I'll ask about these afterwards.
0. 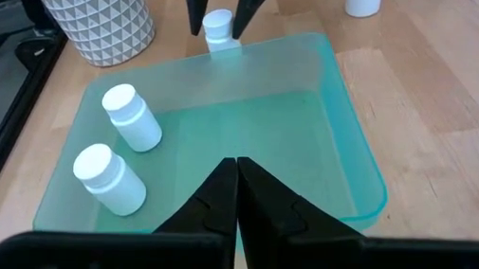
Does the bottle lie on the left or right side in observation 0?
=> Left.
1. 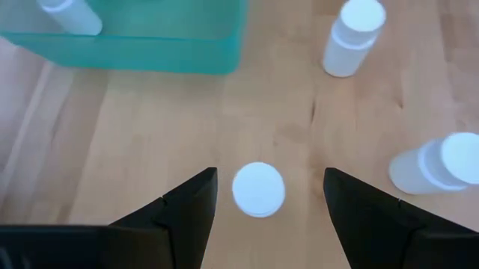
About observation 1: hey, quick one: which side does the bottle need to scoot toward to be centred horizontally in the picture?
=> Left.
